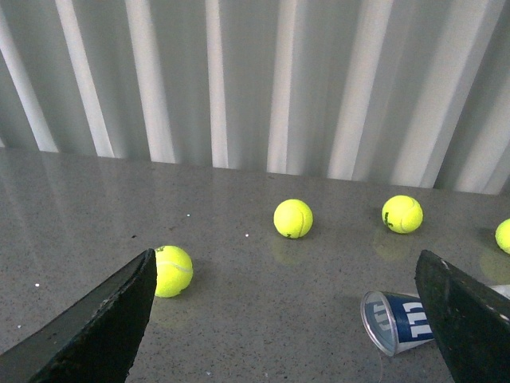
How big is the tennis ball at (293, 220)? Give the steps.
Actual size ≈ 6.5 cm
Edges: (293, 199), (293, 238)
Size in the image = 238 - 199 = 39 px
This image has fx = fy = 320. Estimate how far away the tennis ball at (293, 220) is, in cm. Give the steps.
Depth = focal length × actual size / size in the image = 320 × 6.5 / 39 = 53.3 cm
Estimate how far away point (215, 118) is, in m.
0.703
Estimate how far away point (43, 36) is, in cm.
68.4
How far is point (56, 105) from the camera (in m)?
0.783
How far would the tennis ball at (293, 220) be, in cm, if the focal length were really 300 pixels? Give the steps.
Depth = focal length × actual size / size in the image = 300 × 6.5 / 39 = 50.0 cm
